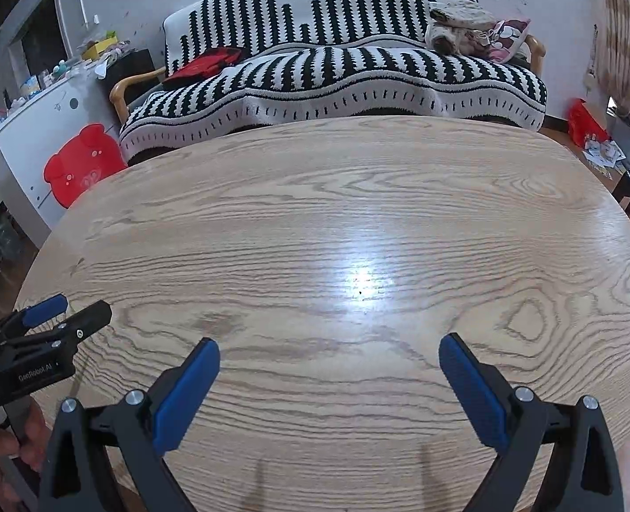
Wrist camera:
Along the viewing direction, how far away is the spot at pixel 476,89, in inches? 24.3 in.
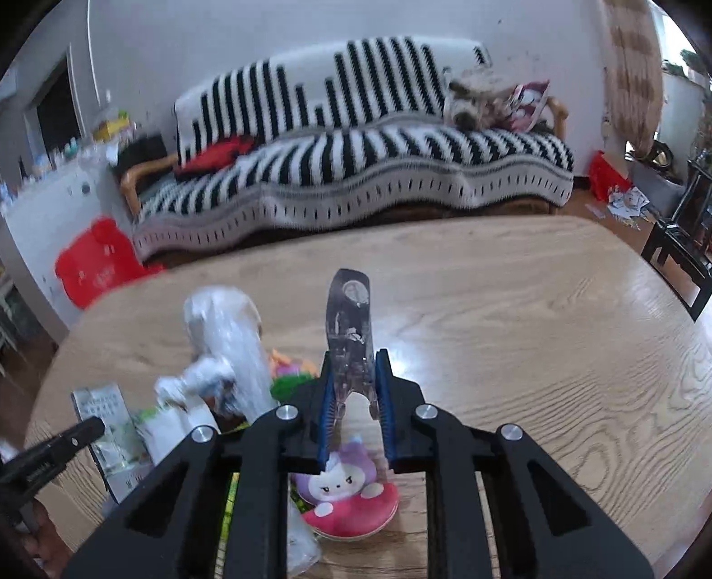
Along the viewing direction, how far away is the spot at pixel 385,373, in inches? 4.0 in.
